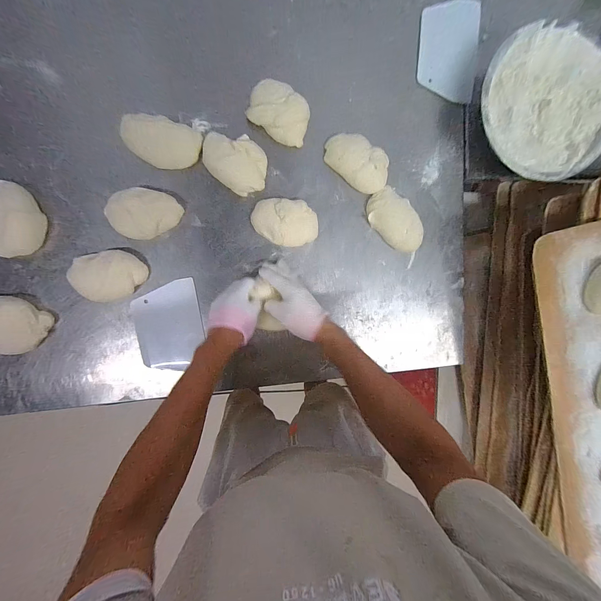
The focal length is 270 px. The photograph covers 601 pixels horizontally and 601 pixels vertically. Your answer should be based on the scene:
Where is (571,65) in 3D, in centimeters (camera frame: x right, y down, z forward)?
(52.6, -45.8, 51.8)

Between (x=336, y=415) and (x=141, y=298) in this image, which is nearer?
(x=141, y=298)

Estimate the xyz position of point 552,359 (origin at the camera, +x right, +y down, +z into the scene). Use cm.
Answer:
(46.3, 10.8, 49.0)

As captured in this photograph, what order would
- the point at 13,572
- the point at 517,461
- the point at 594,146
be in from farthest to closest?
the point at 517,461
the point at 594,146
the point at 13,572

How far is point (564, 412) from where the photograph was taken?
19.91 inches

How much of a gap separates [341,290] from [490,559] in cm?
42.5

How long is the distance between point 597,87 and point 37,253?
44.63 inches

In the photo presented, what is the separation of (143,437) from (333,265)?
17.10 inches

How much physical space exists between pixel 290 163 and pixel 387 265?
289 mm

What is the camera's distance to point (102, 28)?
47.8cm

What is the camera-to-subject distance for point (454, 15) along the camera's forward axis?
0.543 m

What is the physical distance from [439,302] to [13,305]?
83.9 cm

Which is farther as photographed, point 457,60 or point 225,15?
point 457,60

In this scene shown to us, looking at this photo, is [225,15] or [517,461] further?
[517,461]

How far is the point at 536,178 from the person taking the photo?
51.5 centimetres

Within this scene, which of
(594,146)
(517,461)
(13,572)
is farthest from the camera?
(517,461)

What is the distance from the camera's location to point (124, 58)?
18.97 inches

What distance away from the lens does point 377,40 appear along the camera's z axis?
531 millimetres

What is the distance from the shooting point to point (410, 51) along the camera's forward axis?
21.21 inches

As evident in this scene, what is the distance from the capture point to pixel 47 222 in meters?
0.492

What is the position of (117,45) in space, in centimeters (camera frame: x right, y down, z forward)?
(-32.9, -45.8, 47.9)

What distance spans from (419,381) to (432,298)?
19.32 inches

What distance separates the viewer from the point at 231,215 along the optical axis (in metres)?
0.530
